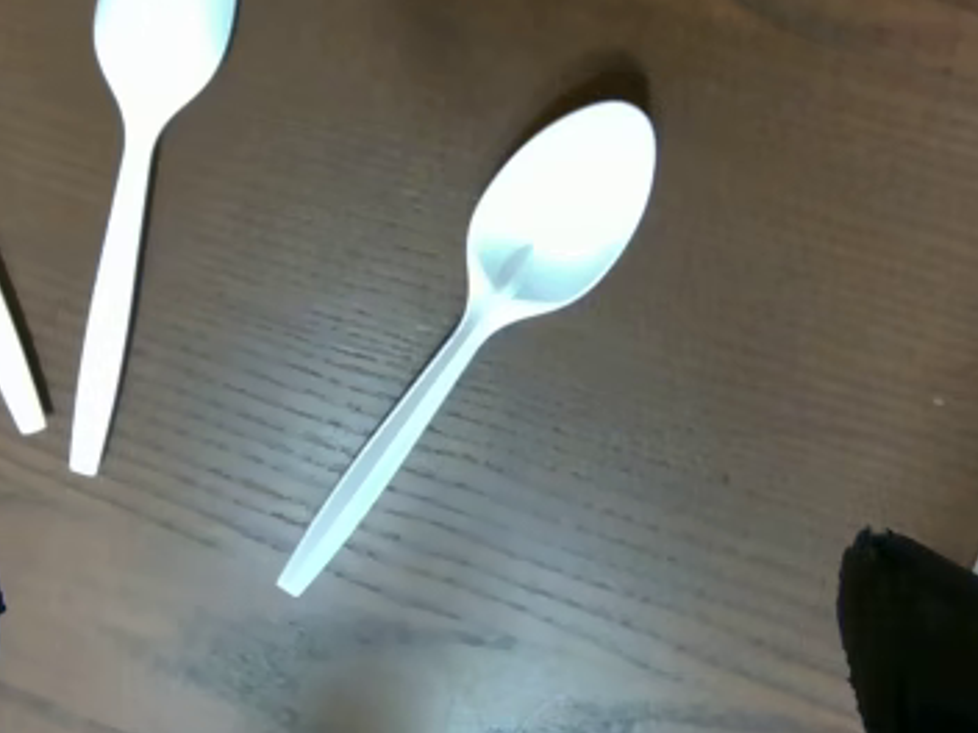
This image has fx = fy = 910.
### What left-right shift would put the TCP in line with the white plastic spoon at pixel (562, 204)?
3.9 centimetres right

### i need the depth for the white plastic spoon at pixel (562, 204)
approx. 22.8 centimetres

